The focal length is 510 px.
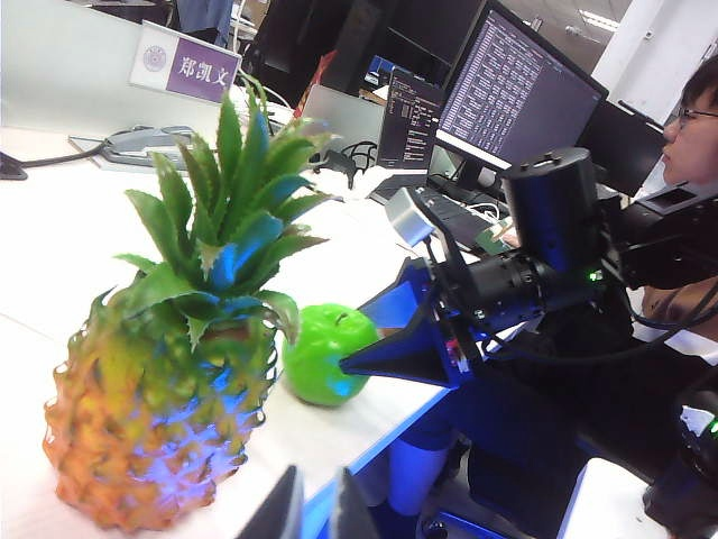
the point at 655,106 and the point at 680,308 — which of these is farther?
the point at 655,106

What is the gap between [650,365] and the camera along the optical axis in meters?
0.832

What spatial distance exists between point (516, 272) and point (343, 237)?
437 millimetres

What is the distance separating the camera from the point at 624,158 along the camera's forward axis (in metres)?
2.056

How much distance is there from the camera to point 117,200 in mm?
578

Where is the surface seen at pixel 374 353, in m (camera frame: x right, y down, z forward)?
(0.004, 0.059, 0.364)

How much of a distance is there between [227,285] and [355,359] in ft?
0.566

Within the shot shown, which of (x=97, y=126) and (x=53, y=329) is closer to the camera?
(x=53, y=329)

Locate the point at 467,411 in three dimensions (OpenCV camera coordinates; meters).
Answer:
(0.194, 0.277, 1.005)

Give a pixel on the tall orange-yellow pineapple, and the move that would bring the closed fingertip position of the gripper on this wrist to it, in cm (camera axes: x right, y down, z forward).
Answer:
[169,372], offset (-7.3, 0.4, 11.6)

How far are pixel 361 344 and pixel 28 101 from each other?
1.830ft

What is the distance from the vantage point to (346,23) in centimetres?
107.6

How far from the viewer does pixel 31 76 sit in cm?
62.7

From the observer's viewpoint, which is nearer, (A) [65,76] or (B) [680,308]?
(A) [65,76]

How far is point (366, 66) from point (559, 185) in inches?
36.24

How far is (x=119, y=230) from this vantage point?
1.706 ft

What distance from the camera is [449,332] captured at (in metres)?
0.338

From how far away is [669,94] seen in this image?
351.2 cm
